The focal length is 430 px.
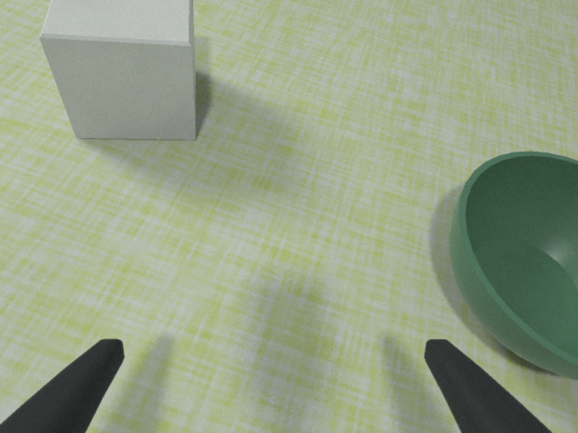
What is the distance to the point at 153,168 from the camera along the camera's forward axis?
0.746 ft

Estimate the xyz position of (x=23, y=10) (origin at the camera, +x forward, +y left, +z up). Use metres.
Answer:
(0.283, 0.174, 0.135)

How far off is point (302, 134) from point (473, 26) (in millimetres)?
205

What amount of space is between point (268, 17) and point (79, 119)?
0.17 m

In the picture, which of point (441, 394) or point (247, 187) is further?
point (247, 187)

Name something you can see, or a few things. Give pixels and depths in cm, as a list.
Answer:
- block (124, 67): 19.7 cm
- bowl (522, 255): 22.6 cm

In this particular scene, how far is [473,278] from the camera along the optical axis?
168mm

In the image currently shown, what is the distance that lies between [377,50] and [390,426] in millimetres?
252

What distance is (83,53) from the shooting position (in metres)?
0.19

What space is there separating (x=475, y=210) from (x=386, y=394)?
0.10 meters

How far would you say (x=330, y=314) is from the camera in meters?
0.20

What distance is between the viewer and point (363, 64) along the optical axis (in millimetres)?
305

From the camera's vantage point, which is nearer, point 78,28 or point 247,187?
point 78,28

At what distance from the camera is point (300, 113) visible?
0.27 m

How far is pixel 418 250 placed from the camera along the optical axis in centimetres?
22.3

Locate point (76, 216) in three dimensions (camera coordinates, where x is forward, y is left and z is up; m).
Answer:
(0.205, 0.101, 0.000)

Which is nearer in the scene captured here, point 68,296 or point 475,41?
point 68,296

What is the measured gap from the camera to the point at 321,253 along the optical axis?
213 millimetres
